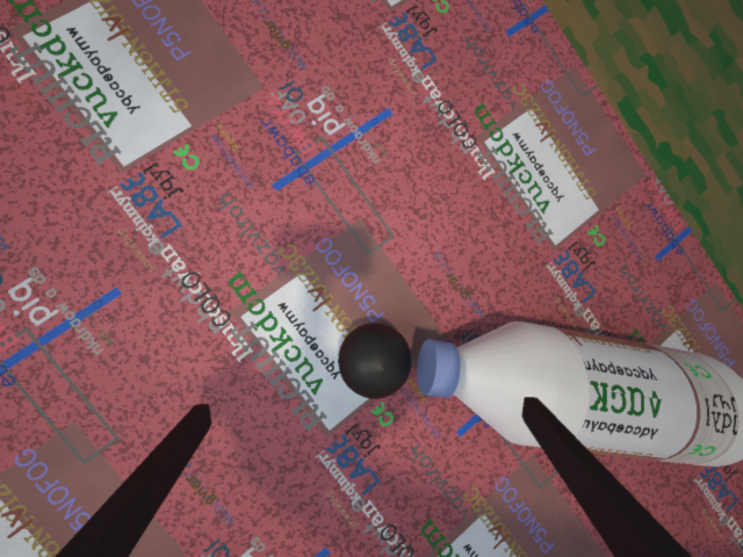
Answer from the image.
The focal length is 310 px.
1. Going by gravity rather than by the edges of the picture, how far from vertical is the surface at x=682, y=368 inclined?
45 degrees
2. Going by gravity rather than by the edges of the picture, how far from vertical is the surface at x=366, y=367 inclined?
68 degrees
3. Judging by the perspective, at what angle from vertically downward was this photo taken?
9 degrees
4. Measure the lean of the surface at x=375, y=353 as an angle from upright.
67 degrees
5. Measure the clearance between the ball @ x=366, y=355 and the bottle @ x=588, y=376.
0.005 m
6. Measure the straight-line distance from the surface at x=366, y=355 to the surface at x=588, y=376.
0.109 m
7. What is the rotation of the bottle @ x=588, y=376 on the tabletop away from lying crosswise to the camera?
10 degrees
